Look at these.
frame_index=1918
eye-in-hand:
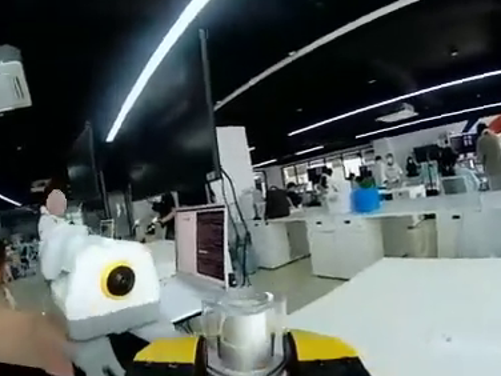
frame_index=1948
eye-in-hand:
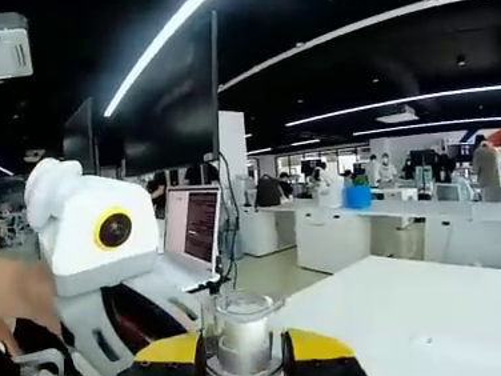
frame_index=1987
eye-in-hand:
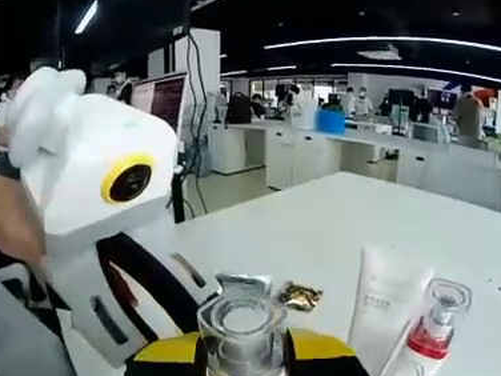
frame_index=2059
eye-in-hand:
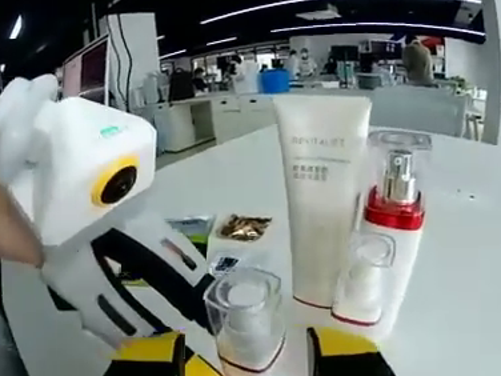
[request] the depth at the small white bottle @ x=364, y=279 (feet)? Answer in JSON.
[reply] {"result_ft": 0.4}
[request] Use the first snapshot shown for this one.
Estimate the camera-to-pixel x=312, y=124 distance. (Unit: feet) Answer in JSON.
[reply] {"result_ft": 16.2}
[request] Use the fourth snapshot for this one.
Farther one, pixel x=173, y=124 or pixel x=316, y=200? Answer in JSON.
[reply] {"result": "pixel x=173, y=124"}
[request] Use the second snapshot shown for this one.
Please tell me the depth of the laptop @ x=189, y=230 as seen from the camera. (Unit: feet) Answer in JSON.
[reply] {"result_ft": 2.7}
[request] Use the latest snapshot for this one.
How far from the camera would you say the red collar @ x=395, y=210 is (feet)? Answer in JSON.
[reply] {"result_ft": 0.5}
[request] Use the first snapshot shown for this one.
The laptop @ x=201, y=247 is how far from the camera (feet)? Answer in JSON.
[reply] {"result_ft": 2.7}
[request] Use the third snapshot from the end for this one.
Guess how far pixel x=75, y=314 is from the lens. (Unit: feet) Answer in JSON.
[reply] {"result_ft": 0.4}
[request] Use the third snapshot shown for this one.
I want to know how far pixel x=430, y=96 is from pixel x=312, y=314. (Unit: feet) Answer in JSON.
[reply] {"result_ft": 16.2}
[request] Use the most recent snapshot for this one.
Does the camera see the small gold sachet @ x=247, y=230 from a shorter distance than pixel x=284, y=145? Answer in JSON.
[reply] {"result": false}
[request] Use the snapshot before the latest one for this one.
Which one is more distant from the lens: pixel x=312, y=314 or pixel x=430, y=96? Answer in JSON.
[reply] {"result": "pixel x=430, y=96"}
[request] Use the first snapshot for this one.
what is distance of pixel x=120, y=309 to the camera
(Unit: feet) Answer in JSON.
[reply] {"result_ft": 0.5}
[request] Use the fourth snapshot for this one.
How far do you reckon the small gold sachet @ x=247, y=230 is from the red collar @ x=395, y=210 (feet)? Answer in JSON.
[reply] {"result_ft": 0.9}
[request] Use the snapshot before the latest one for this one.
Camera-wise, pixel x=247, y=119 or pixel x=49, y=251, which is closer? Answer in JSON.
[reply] {"result": "pixel x=49, y=251"}
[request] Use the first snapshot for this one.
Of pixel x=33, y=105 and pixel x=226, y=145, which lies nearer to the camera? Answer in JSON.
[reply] {"result": "pixel x=33, y=105"}
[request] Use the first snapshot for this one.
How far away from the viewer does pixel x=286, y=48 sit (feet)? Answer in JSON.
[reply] {"result_ft": 9.7}
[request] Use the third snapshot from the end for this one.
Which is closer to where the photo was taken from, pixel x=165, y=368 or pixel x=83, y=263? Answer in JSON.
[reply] {"result": "pixel x=165, y=368"}
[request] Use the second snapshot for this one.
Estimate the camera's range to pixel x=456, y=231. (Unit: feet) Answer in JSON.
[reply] {"result_ft": 3.4}
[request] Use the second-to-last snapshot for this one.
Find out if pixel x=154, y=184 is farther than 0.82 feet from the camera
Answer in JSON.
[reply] {"result": false}
